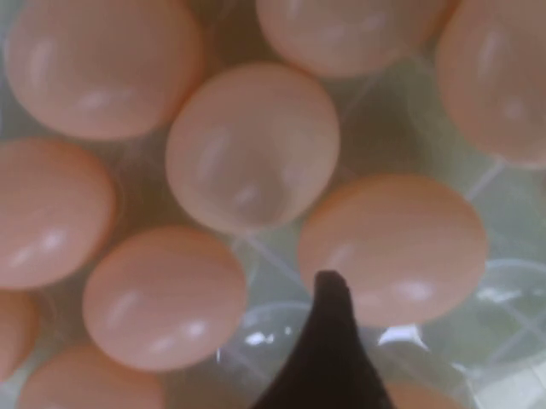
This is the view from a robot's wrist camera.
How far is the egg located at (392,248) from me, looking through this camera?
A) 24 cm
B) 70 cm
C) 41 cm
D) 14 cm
D

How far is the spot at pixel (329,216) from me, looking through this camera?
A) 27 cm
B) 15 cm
B

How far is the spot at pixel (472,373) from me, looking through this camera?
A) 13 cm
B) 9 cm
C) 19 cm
C

